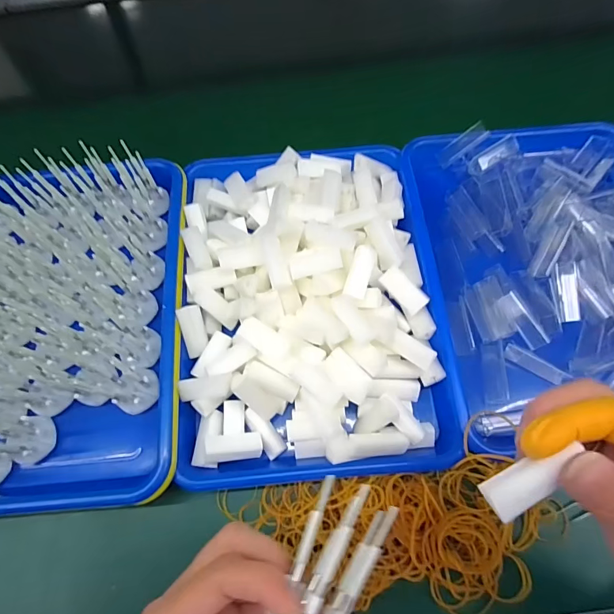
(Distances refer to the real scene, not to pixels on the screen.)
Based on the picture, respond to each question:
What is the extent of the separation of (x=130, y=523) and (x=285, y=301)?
80.1 cm

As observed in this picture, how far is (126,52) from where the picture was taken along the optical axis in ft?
3.91

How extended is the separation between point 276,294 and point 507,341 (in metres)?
0.21

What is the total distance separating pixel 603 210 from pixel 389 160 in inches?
8.35

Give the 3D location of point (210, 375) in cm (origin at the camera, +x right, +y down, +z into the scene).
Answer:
(-8.2, 5.9, 33.4)

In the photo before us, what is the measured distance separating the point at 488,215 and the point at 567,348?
0.487ft

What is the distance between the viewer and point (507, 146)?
1.369 feet

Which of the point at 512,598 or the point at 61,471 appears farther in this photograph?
the point at 61,471

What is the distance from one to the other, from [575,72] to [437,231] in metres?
1.34

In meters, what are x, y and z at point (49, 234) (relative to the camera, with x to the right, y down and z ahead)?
(-0.246, -0.069, 0.382)

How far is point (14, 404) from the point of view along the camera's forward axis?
33.3 cm

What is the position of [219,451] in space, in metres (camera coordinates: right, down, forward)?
(-0.069, 0.114, 0.305)

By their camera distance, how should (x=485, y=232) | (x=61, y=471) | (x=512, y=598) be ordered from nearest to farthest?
(x=512, y=598)
(x=61, y=471)
(x=485, y=232)

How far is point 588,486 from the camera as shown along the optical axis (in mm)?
157

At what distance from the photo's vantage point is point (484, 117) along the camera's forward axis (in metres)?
1.48

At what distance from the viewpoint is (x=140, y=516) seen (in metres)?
0.89

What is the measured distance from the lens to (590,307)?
363 mm

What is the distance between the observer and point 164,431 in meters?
0.31

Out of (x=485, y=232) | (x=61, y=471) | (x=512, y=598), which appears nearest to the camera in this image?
(x=512, y=598)

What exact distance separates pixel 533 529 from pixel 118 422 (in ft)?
1.15

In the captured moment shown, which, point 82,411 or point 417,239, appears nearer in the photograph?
point 82,411

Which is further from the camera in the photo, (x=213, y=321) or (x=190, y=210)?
(x=190, y=210)

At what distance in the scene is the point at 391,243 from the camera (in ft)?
1.20
